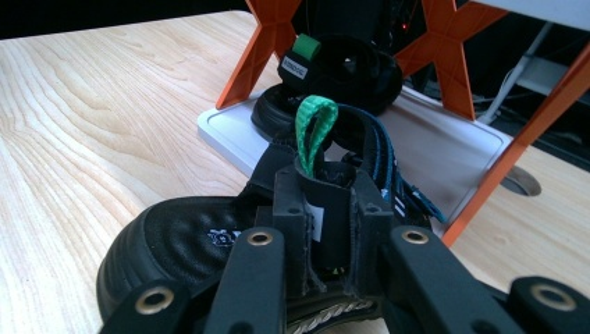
The point at (255, 272) and the point at (477, 127): which of them is farther from the lens? Reply in plain English. -> Checking the point at (255, 272) against the point at (477, 127), the farther from the camera turns out to be the point at (477, 127).
Could you estimate how far the point at (404, 114) is from the camera (meters)? A rough figure will do. Reply in plain English. -> The camera is separated from the point at (404, 114) by 0.35 m.
does the camera sit more than 0.5 m from the orange legs at (269, 42) -> no
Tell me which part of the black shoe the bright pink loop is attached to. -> The loop on the shoe is green rather than pink, and it sticks up from the heel end.
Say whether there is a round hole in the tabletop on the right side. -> Yes, there is a round hole in the tabletop at the right.
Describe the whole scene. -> A black gripper is holding a black shoe by its heel, where a green loop sticks up, over a light wood-grain table. Behind it, another black shoe with a green tab rests on a white rack with orange crossed supports. The background beyond the table is dark, with some cables visible on the right.
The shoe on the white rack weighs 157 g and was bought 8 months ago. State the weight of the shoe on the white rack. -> The shoe on the white rack weighs 157 g.
Need the closer of the point at (567, 266) and the point at (482, 93) to the camera. Reply in plain English. -> Looking at the point at (567, 266) and the point at (482, 93), the camera sits closer to the point at (567, 266).
